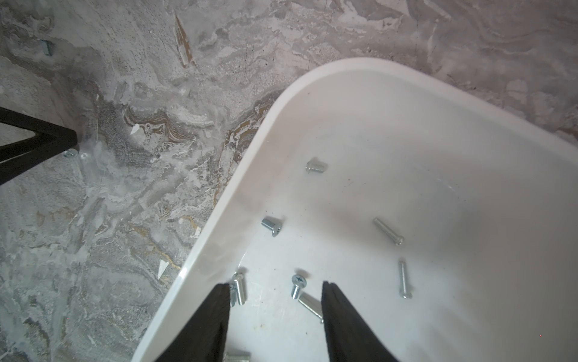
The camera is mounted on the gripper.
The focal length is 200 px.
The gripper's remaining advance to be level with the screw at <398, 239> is 2.1in.
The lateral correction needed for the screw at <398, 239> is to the right.
